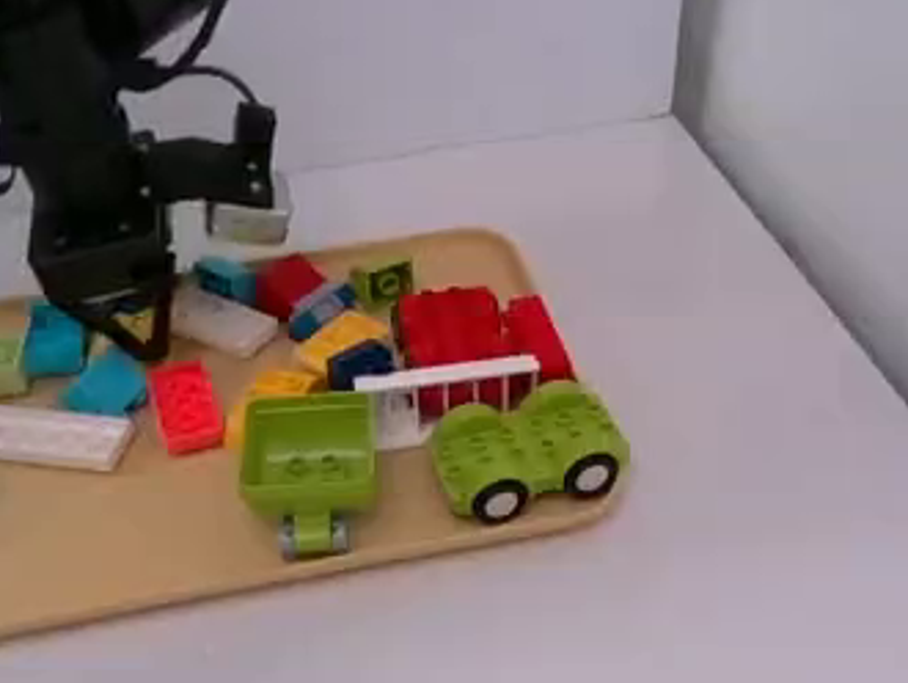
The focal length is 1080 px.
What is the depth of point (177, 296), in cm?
66.7
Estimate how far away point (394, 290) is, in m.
0.675
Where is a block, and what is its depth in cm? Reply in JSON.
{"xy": [17, 433], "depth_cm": 57.9}
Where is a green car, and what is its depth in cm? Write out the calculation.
Pixel: (559, 444)
Opposite edges: (439, 475), (615, 428)
Size in pixels = √((615 − 439)² + (475 − 428)²) = 182 px
Real size ≈ 9.1 cm
Distance = focal length × real size / size in pixels = 1080 × 9.1 / 182 = 54.0 cm
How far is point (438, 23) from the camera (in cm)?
76.3
